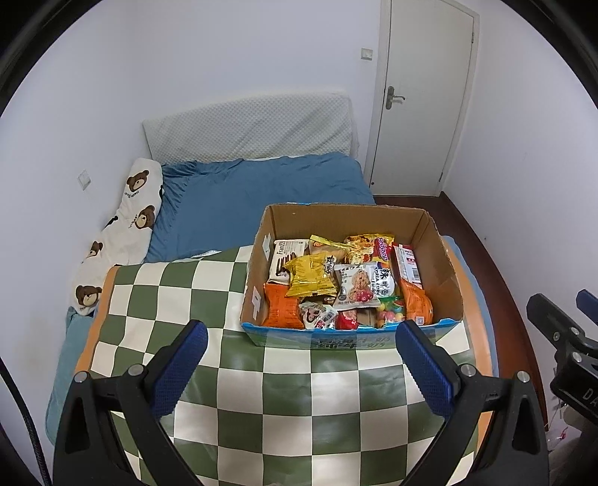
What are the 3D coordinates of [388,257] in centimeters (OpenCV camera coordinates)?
(17.0, 0.8, 41.4)

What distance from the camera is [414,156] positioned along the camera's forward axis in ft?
5.111

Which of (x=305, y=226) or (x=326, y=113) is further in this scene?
(x=326, y=113)

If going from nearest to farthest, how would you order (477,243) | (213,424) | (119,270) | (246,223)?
1. (213,424)
2. (119,270)
3. (246,223)
4. (477,243)

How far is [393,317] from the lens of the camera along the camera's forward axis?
344mm

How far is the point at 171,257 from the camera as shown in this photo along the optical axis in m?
0.906

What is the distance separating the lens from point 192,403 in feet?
0.974

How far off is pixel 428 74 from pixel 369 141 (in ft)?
2.356

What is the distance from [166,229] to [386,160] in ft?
5.131

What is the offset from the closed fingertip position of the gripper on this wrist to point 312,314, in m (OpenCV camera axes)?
(0.022, 0.064, 0.228)

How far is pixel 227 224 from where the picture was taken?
1.008 metres

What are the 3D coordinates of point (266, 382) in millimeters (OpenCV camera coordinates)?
(-50, 204, 319)

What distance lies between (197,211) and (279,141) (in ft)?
2.212

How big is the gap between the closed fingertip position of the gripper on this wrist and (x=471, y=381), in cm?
9.9

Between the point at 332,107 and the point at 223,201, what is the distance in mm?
867

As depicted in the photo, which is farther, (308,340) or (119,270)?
(119,270)

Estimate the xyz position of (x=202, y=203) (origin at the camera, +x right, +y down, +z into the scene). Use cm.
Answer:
(-50.4, -25.9, 111.3)

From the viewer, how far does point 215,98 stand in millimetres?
1126

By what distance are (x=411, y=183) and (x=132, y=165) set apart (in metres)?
2.135

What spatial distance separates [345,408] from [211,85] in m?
1.594

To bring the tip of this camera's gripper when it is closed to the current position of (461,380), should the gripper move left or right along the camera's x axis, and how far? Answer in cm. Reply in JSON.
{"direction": "right", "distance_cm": 6.1}

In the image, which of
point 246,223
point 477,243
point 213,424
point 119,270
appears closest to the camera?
point 213,424

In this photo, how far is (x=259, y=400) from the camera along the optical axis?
11.86 inches

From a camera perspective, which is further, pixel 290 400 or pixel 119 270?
pixel 119 270

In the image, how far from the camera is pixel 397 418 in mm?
272

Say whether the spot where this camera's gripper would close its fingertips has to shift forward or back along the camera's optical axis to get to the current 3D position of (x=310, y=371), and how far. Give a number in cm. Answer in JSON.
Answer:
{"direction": "forward", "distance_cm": 20.1}

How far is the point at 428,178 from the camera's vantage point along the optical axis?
173.5cm
